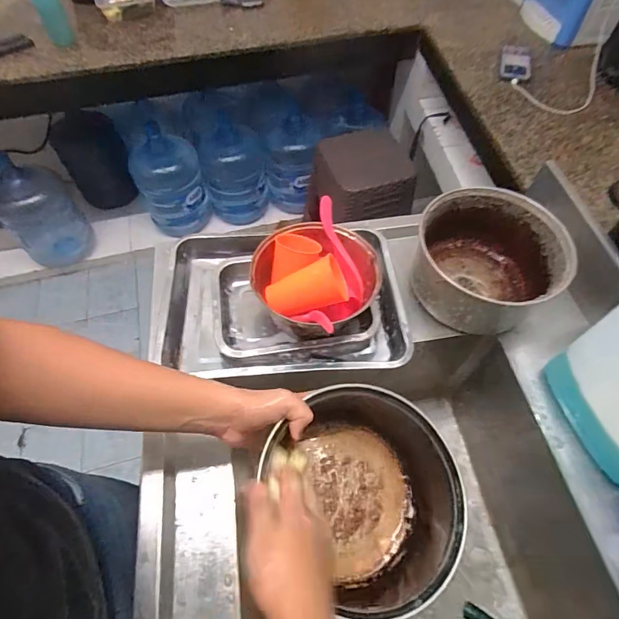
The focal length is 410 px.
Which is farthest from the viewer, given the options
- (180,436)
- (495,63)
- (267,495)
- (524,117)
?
(495,63)

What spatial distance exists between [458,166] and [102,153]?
1538mm

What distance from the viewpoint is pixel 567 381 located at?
1.972 feet

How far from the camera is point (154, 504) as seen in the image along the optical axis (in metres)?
0.553

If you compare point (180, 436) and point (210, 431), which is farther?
point (180, 436)

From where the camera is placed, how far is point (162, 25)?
1259 millimetres

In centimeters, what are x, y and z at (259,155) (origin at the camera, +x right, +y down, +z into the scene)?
(-21.0, -64.3, 165.7)

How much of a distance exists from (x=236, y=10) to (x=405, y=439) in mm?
1447

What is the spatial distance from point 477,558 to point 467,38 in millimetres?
1330

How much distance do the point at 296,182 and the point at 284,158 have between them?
0.134 metres

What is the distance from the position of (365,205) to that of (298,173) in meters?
0.503

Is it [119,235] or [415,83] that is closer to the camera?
[415,83]

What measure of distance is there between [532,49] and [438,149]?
0.348 meters

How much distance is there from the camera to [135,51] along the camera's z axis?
45.40 inches

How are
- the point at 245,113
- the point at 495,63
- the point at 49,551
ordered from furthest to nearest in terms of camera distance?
1. the point at 245,113
2. the point at 495,63
3. the point at 49,551

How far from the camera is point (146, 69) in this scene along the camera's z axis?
112.7 cm

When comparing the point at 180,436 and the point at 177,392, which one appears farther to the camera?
the point at 180,436

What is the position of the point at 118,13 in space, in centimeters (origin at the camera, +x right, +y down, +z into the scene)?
(-60.1, -93.4, 122.9)

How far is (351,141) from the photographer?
137.2 centimetres

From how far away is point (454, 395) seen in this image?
881 mm

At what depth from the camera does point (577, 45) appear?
1064 millimetres

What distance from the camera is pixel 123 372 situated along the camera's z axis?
43.8cm

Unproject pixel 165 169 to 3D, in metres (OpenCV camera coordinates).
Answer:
(-0.586, -0.572, 1.619)
